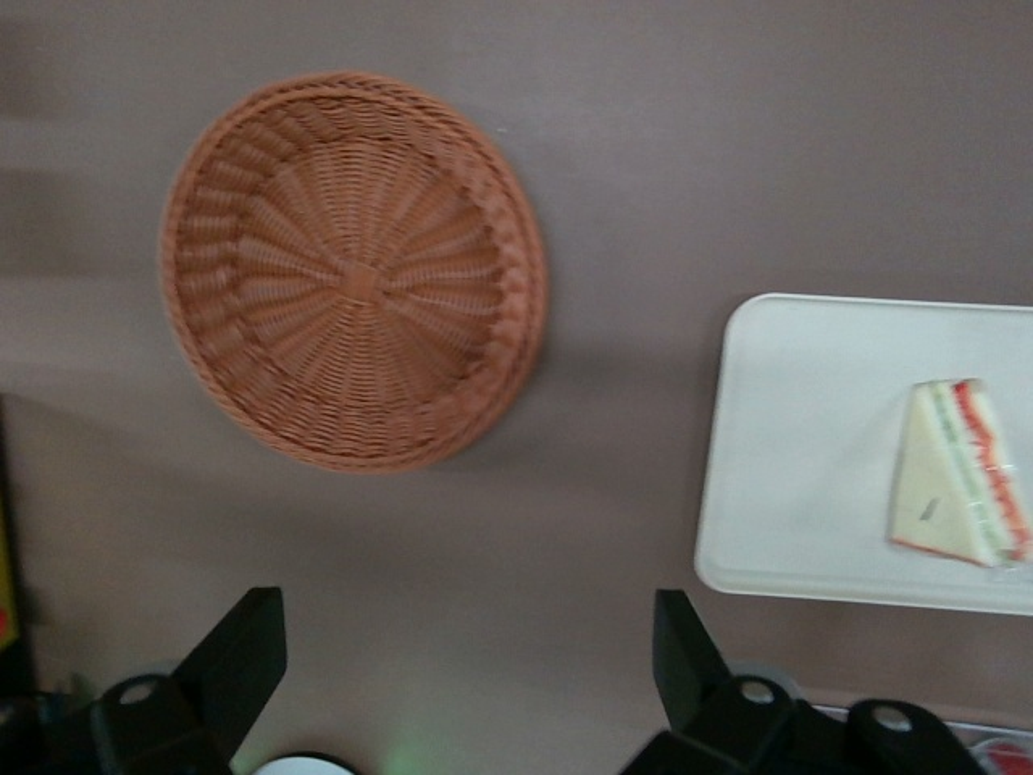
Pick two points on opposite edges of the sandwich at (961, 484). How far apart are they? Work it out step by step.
Physical span ≈ 13.9 cm
Edges: (961, 381), (961, 559)
Span in the image = 559 - 381 = 178 px
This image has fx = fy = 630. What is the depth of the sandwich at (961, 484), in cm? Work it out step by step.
Depth = focal length * physical span / span in the image = 630 * 13.9 / 178 = 49.2 cm
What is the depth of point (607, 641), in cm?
59.1
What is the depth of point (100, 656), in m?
0.640
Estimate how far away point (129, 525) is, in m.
0.597
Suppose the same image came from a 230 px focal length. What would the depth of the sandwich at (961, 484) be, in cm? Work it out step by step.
Depth = focal length * physical span / span in the image = 230 * 13.9 / 178 = 18.0 cm
